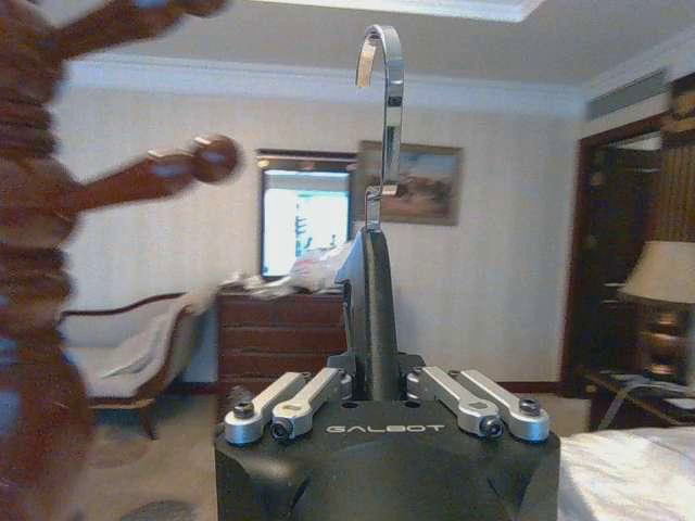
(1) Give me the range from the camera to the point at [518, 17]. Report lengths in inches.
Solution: Somewhere near 92.1 in.
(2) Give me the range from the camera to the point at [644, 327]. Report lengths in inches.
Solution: Somewhere near 92.3 in.
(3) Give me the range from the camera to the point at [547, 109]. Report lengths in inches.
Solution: Somewhere near 134.3 in.
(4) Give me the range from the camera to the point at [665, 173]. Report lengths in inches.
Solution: Somewhere near 100.2 in.
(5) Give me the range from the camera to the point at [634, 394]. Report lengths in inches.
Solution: Somewhere near 81.7 in.
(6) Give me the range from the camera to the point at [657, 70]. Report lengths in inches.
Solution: Somewhere near 104.6 in.
